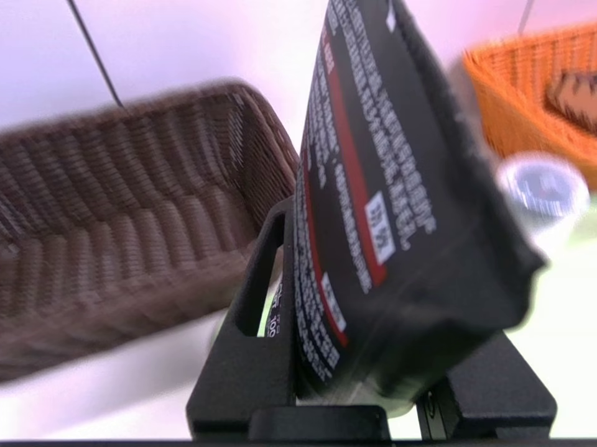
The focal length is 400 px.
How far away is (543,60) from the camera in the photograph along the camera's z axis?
0.42m

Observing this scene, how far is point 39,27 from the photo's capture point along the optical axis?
288 millimetres

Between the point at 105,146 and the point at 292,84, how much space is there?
0.18 metres

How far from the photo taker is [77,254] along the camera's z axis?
36.1 cm

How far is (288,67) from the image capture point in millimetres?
370

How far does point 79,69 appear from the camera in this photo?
0.32 meters

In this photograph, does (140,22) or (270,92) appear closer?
(140,22)

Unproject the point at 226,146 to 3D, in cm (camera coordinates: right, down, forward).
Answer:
(-6.8, -7.3, 38.2)

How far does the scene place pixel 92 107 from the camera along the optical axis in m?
0.34

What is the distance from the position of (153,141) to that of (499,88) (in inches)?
12.31

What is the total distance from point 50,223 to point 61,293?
0.07m

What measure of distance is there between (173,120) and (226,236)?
111 mm

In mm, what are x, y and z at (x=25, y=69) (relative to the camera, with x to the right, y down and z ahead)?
(-204, -116, 304)

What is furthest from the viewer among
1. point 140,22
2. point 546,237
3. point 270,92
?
point 270,92

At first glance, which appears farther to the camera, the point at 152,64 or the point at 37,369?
the point at 152,64

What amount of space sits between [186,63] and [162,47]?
22mm

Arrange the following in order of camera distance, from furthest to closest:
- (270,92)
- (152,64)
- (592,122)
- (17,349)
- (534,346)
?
(592,122) → (270,92) → (152,64) → (534,346) → (17,349)

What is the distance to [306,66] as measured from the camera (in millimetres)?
375

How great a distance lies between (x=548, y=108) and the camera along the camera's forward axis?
0.45m

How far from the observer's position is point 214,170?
0.40 meters

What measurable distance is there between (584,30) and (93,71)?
0.49 meters

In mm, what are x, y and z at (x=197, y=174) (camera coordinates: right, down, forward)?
(-97, -47, 392)

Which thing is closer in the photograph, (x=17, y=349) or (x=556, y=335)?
(x=17, y=349)
